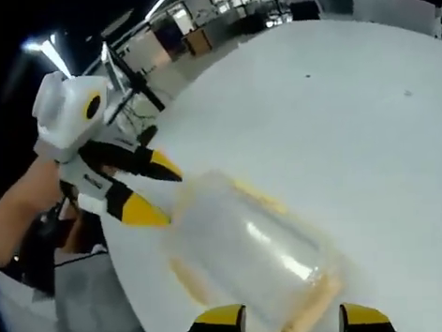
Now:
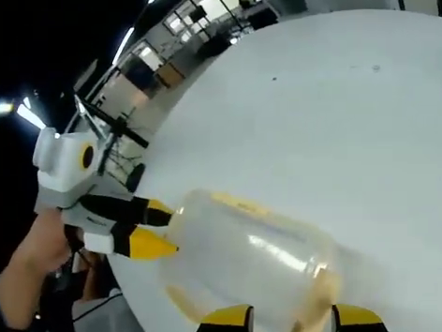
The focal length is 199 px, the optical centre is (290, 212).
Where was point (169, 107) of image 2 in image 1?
[192, 76]
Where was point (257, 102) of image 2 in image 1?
[285, 95]
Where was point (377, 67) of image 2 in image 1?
[409, 93]
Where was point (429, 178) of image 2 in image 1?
[431, 213]
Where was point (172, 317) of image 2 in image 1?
[157, 287]
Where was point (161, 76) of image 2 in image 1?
[189, 41]
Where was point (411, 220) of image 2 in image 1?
[406, 247]
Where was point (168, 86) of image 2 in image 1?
[193, 53]
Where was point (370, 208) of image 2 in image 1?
[372, 227]
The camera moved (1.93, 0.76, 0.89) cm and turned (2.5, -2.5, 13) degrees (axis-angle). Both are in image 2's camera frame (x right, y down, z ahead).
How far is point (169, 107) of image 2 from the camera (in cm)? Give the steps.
In image 1: (192, 76)
Lens distortion: too large to triangulate
Depth by eye: about 283.7 cm
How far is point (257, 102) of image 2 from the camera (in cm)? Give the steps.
In image 1: (285, 95)
Lens distortion: too large to triangulate
Depth by eye: about 33.7 cm
